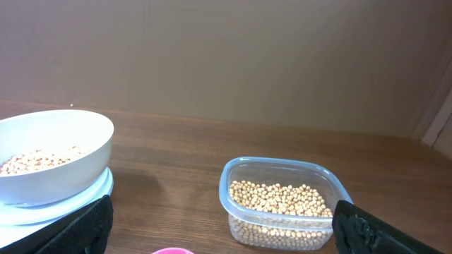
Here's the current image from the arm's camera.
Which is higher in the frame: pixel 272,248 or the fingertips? the fingertips
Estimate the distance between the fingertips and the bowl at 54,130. 375 mm
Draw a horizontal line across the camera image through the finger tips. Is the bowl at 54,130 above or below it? above
